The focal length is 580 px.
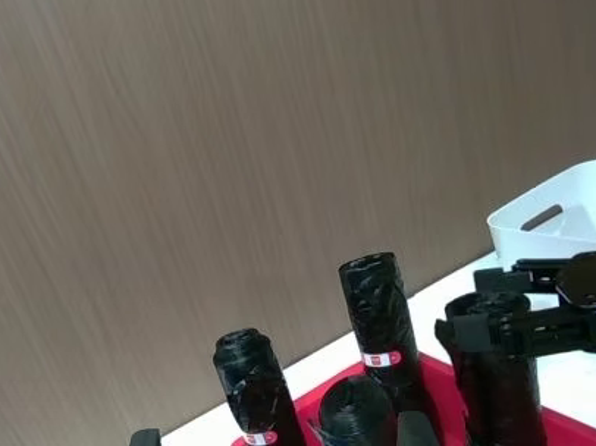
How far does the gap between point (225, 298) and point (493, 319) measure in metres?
0.331

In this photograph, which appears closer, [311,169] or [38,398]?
[38,398]

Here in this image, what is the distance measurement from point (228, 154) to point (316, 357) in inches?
9.90

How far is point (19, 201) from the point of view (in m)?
0.485

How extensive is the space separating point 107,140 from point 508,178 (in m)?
0.527

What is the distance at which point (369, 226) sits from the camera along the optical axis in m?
0.684

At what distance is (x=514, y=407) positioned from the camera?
34.9 centimetres

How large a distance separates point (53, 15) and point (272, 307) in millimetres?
356

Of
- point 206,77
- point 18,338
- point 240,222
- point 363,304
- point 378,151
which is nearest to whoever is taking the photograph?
point 363,304

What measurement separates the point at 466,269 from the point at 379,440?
0.516 meters

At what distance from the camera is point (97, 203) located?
0.520m

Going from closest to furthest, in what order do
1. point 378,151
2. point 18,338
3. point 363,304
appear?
point 363,304 < point 18,338 < point 378,151

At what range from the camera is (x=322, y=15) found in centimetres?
61.0

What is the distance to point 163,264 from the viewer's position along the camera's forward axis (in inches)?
22.09

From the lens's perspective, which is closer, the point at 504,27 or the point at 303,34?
the point at 303,34

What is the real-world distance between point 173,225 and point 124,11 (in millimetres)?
199

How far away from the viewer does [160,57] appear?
531 millimetres

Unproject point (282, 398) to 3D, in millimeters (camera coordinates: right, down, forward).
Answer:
(-11, 122, 397)

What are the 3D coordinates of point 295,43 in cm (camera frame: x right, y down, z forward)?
(-0.3, -18.3, 60.0)

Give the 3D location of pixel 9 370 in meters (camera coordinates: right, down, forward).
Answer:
(-0.261, 0.133, 0.499)

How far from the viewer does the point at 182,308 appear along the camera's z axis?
0.578 meters

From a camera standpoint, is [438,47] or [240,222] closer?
[240,222]

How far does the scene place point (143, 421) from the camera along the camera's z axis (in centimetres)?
57.1
